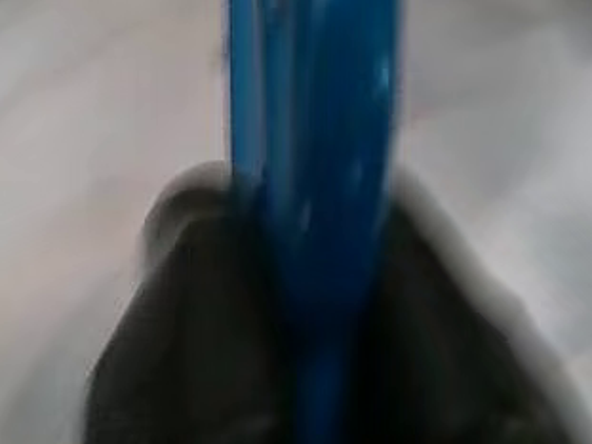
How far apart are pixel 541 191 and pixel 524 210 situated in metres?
0.028

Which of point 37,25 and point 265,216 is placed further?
point 37,25

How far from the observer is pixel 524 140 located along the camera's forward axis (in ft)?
2.780

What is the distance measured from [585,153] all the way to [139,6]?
501 millimetres

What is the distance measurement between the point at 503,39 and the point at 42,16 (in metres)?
0.510

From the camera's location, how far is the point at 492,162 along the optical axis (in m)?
0.839

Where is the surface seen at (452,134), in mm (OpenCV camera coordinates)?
(162, -94, 840)

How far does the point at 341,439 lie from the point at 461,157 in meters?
0.789

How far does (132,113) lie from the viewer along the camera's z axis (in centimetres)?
80.5

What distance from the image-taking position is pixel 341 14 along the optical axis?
6.2cm

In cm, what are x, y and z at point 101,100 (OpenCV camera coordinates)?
(-20.9, -13.1, 80.5)

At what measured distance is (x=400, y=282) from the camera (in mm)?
70

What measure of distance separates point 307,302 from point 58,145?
77.0 centimetres

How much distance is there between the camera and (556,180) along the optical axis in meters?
0.846

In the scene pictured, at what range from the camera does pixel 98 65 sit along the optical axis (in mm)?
813

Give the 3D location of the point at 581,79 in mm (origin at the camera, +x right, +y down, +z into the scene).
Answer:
(302, -155, 866)

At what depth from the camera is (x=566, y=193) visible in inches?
33.26

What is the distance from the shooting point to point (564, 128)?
0.854 m
